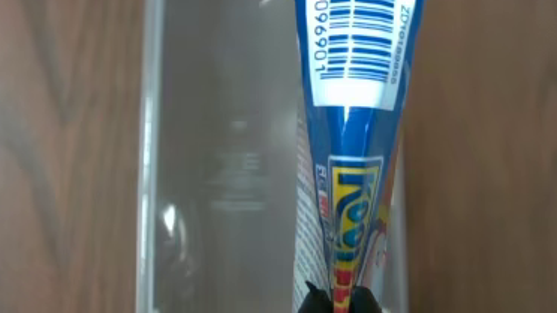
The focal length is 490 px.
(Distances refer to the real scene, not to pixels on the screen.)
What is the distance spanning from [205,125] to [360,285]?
0.256 meters

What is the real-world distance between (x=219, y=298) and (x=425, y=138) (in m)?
0.203

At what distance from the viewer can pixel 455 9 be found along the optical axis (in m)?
0.420

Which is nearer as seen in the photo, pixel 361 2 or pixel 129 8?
pixel 361 2

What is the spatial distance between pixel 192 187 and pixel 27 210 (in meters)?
0.091

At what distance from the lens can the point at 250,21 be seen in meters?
0.353

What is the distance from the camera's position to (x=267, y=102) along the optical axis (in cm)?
34.7

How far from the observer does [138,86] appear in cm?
32.1

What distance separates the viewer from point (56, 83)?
1.005ft

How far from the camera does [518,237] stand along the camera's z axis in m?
0.405

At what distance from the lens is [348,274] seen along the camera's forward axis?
0.278 feet

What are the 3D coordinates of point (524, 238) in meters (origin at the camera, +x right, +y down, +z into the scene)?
(0.218, 0.073, 0.408)

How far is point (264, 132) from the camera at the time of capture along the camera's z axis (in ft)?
1.126

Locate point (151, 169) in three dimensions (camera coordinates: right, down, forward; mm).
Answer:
(-78, 8, 316)

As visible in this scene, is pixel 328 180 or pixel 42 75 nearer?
pixel 328 180

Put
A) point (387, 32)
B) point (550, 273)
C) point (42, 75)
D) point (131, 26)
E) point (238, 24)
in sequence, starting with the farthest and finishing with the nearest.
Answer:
point (550, 273)
point (238, 24)
point (131, 26)
point (42, 75)
point (387, 32)

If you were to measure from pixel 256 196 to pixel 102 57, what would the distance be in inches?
5.17

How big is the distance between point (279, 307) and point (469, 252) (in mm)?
168

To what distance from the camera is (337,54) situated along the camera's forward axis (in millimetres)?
86

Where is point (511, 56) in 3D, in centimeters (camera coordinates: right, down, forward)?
(22.0, -9.5, 43.4)

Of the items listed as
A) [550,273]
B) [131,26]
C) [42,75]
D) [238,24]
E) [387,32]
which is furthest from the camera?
[550,273]

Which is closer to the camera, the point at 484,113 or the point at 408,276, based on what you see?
the point at 408,276

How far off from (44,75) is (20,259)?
0.350 ft
